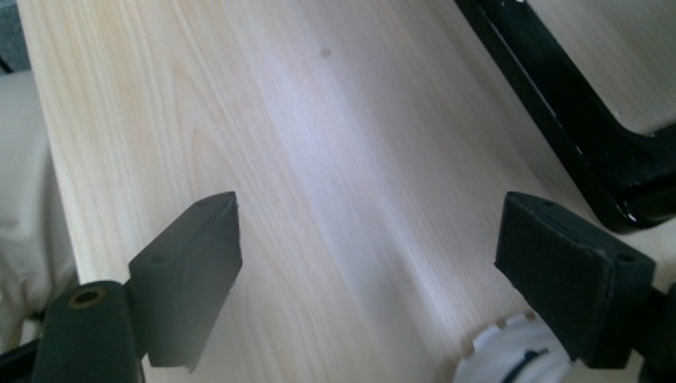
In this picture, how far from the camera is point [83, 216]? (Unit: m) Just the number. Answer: 0.165
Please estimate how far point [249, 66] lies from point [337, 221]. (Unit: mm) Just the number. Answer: 100
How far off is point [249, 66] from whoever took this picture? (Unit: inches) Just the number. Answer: 7.6
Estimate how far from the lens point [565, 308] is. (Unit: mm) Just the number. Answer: 72
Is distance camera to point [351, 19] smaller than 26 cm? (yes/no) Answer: yes
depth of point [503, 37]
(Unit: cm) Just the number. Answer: 18.6
